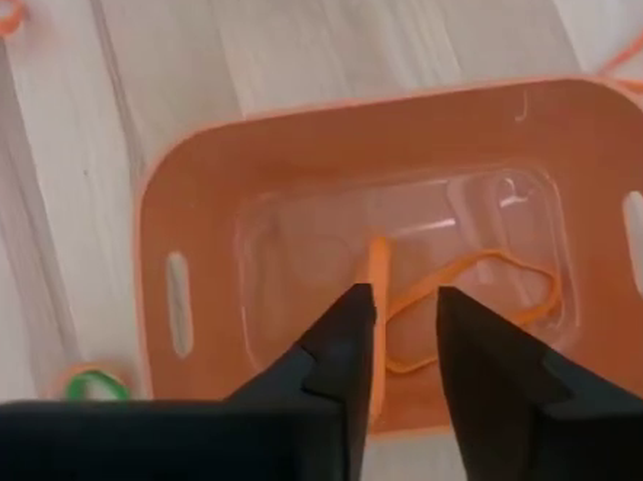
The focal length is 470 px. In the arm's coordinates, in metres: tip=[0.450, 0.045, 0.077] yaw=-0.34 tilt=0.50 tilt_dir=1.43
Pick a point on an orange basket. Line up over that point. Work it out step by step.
Orange basket: pixel (502, 167)
Spot straight below the gripper: (411, 293)
Offset right in the image ≈ 0.036 m
Offset up in the image ≈ 0.050 m
Image right, in the arm's axes = (cos(yaw), sin(yaw)) = (cos(-0.34), sin(-0.34)) = (0.943, -0.333)
Image up, in the arm's axes = (-sin(yaw), cos(yaw)) = (0.333, 0.943)
Move = offset right * image right + offset up * image up = 0.036 * (0.943, -0.333) + 0.050 * (0.333, 0.943) = (0.051, 0.035) m
New position = tip + move = (0.450, 0.045) + (0.051, 0.035) = (0.501, 0.080) m
Length of the move = sqrt(0.051^2 + 0.035^2) = 0.062 m
Lined up before moving (within 0.02 m)? 0.062 >= 0.02, so no
